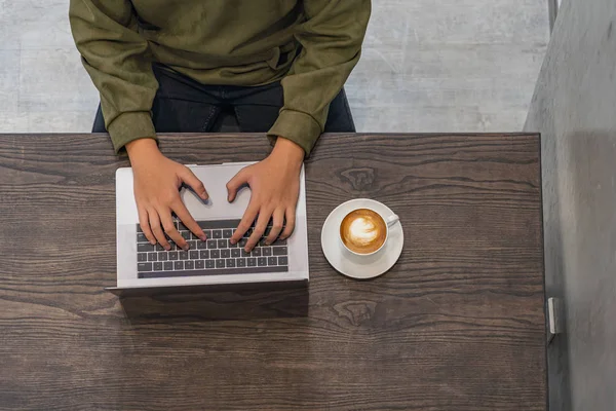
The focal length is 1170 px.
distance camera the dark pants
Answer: 2.46 m.
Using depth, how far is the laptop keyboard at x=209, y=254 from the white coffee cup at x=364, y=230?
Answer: 0.28 m.
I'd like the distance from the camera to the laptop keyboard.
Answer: 2.12 m.
